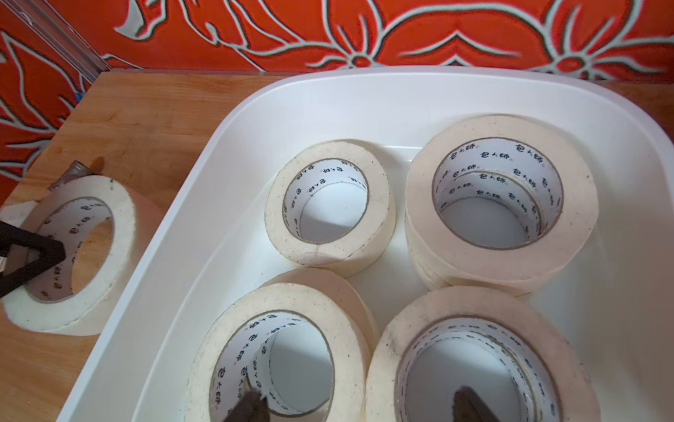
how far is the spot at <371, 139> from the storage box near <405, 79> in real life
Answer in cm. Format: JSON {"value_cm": 7.1}
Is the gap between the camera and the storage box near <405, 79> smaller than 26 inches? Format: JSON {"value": true}
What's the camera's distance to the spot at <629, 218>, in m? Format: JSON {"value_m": 0.199}
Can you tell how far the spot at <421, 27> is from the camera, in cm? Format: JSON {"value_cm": 36.3}
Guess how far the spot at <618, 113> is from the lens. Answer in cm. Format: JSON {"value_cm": 19.9}
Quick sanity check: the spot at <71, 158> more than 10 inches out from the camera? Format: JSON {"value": true}
